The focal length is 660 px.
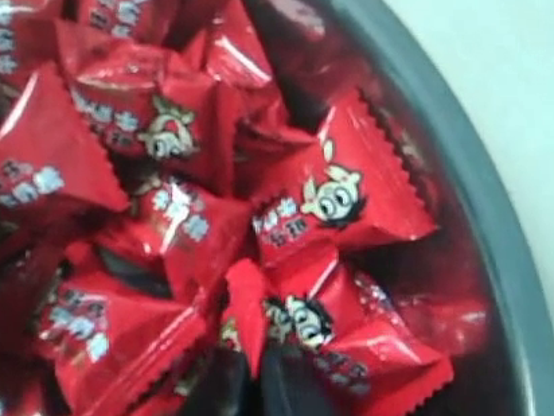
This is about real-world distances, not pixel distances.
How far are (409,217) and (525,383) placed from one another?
0.034 metres

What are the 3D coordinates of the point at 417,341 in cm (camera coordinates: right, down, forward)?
(2.7, 2.6, 12.9)

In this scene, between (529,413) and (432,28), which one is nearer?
(529,413)

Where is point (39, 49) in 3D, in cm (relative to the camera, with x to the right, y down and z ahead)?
(-4.5, -3.0, 12.5)

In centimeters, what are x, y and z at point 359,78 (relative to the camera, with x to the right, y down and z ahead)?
(1.5, -2.4, 12.3)

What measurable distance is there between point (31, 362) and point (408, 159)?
0.081 m

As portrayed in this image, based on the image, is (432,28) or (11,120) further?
(432,28)

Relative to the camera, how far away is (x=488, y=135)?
0.521ft

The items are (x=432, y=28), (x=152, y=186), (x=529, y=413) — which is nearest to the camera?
(x=529, y=413)

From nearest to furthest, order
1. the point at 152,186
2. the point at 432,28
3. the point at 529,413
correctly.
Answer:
the point at 529,413 → the point at 152,186 → the point at 432,28

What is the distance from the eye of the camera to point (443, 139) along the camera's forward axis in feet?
0.383

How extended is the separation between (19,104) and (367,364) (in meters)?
0.082

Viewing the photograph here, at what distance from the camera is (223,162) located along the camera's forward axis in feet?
0.411

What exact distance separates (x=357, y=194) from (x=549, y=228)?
0.190 ft

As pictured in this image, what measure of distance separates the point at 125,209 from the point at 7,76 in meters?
0.034

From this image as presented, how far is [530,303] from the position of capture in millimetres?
114

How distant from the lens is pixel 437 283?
4.99 inches

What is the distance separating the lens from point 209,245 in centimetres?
12.9

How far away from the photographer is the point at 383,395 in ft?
0.431

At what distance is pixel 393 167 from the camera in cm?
12.5

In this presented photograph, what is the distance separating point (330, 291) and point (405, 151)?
0.098 ft

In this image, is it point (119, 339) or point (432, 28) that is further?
point (432, 28)

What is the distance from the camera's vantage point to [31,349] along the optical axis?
0.124m
